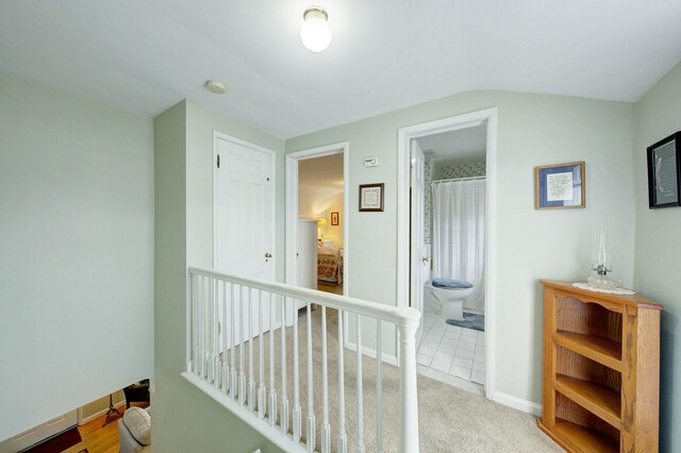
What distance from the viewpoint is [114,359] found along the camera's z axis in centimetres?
215

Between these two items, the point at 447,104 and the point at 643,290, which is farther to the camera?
the point at 447,104

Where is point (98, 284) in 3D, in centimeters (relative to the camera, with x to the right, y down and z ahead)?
(-207, 50, 206)

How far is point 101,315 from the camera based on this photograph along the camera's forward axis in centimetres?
208

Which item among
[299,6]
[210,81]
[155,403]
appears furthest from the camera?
[155,403]

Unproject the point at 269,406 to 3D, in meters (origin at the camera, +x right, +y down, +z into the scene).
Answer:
(-0.43, 1.11, 1.48)

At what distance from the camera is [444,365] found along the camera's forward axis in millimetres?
2197

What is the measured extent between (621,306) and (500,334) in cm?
71

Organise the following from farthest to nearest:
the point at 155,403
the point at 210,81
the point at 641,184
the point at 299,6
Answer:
the point at 155,403, the point at 210,81, the point at 641,184, the point at 299,6

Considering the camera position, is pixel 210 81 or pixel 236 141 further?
pixel 236 141

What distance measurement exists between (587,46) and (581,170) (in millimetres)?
693

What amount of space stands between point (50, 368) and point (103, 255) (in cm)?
89

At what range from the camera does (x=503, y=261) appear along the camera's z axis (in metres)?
1.74

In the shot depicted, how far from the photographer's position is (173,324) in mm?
2182

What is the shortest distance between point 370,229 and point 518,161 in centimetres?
124

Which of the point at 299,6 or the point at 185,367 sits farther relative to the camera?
the point at 185,367

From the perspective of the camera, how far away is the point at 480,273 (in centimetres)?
379

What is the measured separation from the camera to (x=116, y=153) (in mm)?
2158

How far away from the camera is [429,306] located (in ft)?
12.2

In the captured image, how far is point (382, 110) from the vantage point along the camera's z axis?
7.16 ft

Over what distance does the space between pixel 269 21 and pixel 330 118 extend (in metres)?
1.18

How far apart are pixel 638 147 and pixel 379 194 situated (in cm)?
161

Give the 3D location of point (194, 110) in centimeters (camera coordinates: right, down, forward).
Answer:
(-126, -101, 208)
